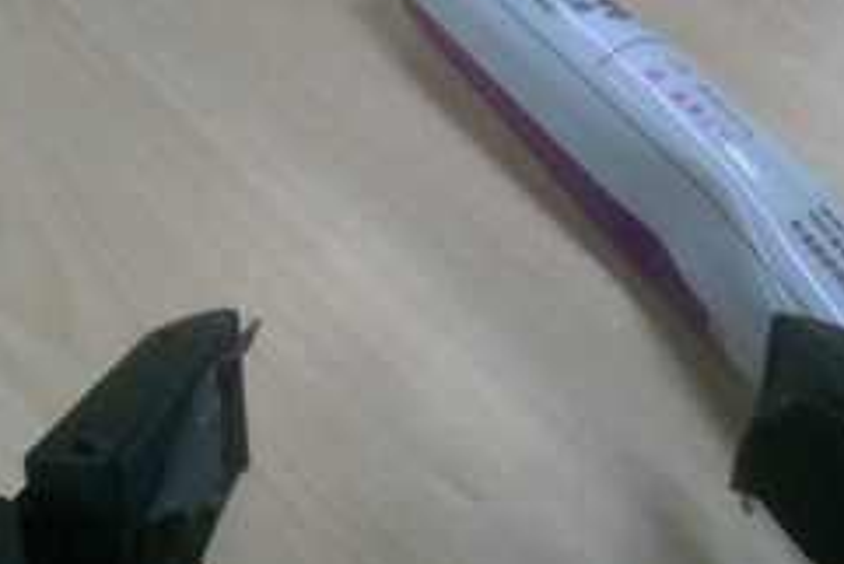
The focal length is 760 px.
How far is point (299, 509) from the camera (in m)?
0.128
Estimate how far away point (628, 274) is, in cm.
14.9
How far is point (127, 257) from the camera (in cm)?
15.4
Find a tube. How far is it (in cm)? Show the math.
Position in the image: (716, 211)
Opposite edges: (651, 283), (782, 152)
Apparent size = √((782 - 651)² + (283 - 152)²) = 185 px
Actual size ≈ 3.2 cm
Depth = focal length · actual size / apparent size = 760 · 3.2 / 185 = 13.1 cm
